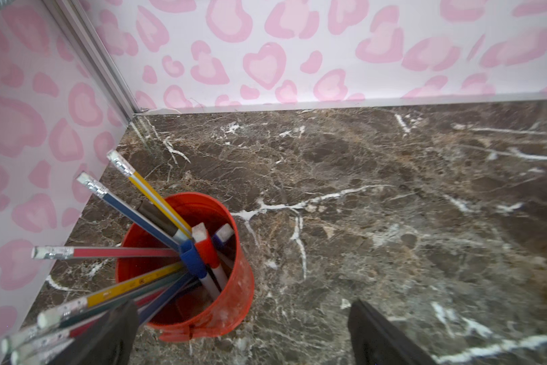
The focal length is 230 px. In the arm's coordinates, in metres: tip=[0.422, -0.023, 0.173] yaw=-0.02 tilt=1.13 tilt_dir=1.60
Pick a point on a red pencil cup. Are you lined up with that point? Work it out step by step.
Red pencil cup: pixel (226, 297)
Spot straight below the gripper: (258, 344)
Gap right in the image: about -0.015 m
Gap up in the image: about 0.018 m
Image right, in the arm's axes = (cos(yaw), sin(yaw)) = (cos(-0.02), sin(-0.02)) = (1.000, -0.020)
Image up, in the arm's axes = (-sin(yaw), cos(yaw)) = (0.020, 1.000)
Move = gap right * image right + gap up * image up = -0.015 * (1.000, -0.020) + 0.018 * (0.020, 1.000) = (-0.015, 0.018) m
New position = tip + move = (0.422, -0.023) + (-0.015, 0.018) = (0.407, -0.005) m
Distance to move = sqrt((-0.015)^2 + 0.018^2) = 0.023 m
Lined up (within 0.02 m)? 0.023 >= 0.02, so no
